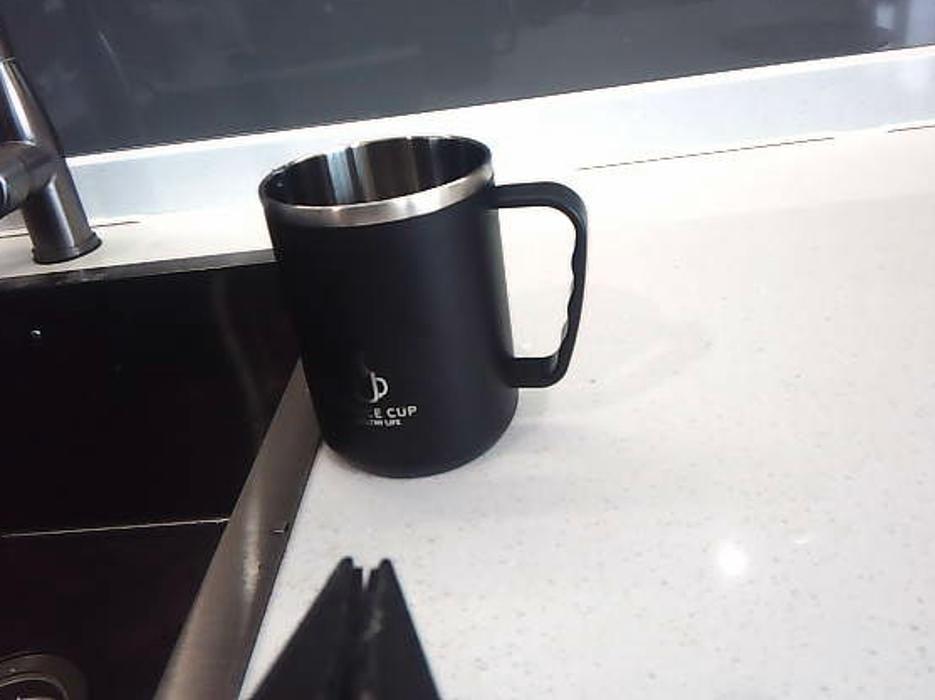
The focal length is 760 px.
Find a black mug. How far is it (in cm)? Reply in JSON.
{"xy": [385, 225], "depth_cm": 23.7}
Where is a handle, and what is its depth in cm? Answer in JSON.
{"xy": [541, 371], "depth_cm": 29.2}
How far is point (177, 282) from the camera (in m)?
0.49
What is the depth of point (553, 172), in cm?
60.5
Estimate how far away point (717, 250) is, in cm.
43.2
